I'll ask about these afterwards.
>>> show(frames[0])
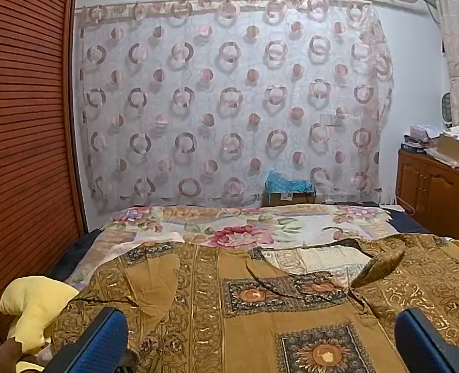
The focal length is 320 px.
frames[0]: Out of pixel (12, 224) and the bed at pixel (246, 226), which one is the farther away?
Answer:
the bed at pixel (246, 226)
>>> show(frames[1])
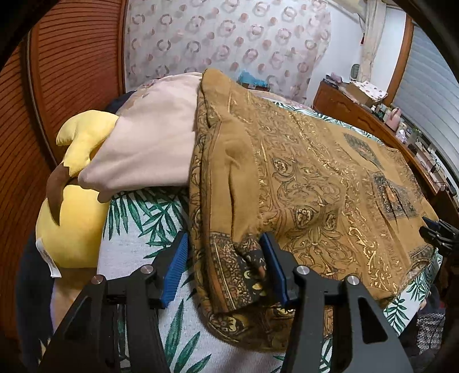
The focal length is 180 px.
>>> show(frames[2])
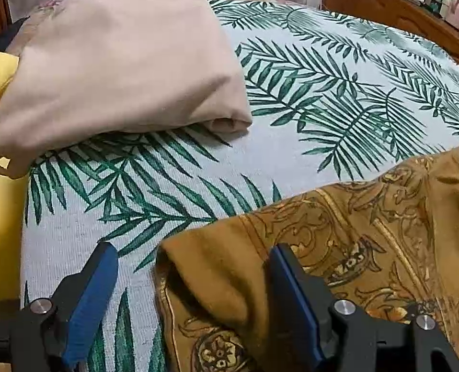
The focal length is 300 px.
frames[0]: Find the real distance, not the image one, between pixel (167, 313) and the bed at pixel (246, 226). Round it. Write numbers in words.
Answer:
one hundred five centimetres
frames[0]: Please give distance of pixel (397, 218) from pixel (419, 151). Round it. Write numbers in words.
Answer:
eighty-two centimetres
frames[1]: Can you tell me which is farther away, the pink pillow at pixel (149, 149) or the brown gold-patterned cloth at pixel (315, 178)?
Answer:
the brown gold-patterned cloth
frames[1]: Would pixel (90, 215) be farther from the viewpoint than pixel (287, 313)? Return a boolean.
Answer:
true
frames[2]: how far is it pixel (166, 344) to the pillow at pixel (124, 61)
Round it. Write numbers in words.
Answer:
fifteen centimetres
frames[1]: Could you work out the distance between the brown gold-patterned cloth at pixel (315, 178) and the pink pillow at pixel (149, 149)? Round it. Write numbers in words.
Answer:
sixteen centimetres
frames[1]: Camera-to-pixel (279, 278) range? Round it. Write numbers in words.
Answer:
seven centimetres
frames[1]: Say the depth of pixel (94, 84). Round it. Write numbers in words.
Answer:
fifty-four centimetres
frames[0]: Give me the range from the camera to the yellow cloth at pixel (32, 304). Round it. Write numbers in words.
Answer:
forty-six centimetres
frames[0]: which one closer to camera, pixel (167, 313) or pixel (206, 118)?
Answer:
pixel (167, 313)
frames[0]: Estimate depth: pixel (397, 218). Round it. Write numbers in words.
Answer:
one hundred forty-five centimetres
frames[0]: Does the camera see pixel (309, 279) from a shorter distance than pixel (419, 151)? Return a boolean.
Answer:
true
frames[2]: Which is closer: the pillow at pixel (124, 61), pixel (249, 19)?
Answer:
the pillow at pixel (124, 61)
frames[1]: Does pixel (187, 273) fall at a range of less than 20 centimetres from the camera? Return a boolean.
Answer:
true
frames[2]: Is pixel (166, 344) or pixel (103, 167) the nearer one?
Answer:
pixel (166, 344)
